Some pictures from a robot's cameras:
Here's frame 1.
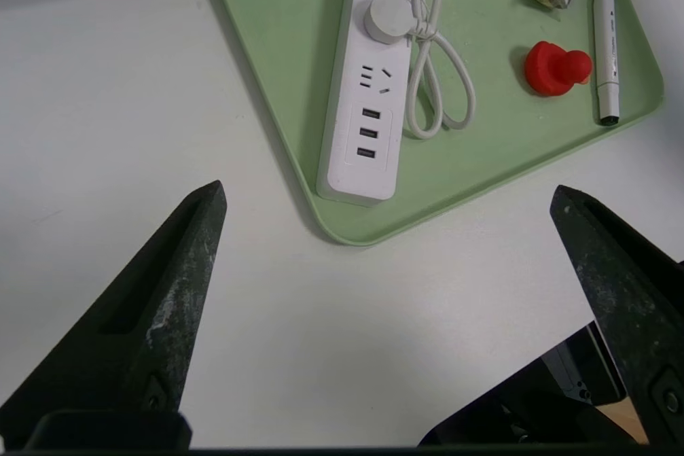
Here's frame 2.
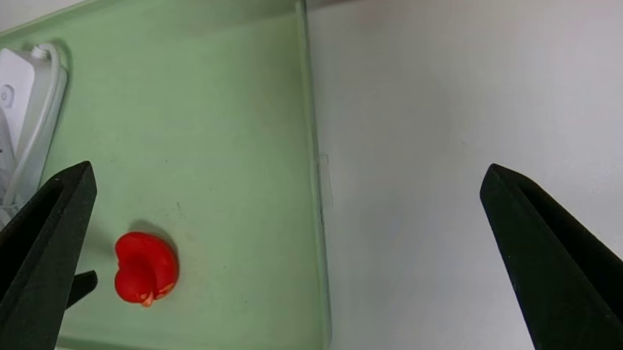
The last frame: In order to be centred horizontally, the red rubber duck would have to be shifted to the right.
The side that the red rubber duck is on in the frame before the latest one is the right.
